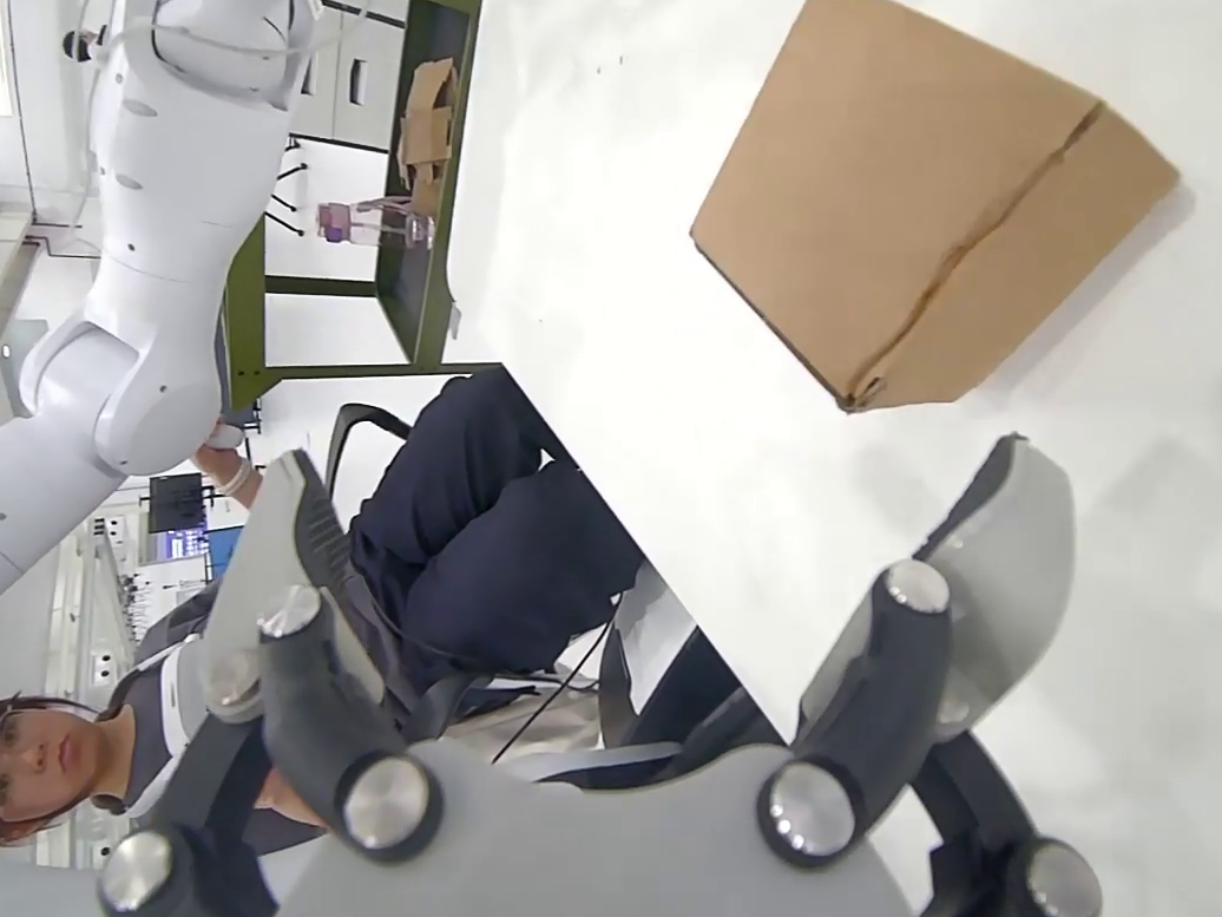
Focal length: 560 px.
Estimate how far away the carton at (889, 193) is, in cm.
12.5
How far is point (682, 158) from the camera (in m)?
0.297
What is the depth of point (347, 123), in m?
1.592
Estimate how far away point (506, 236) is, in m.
0.473
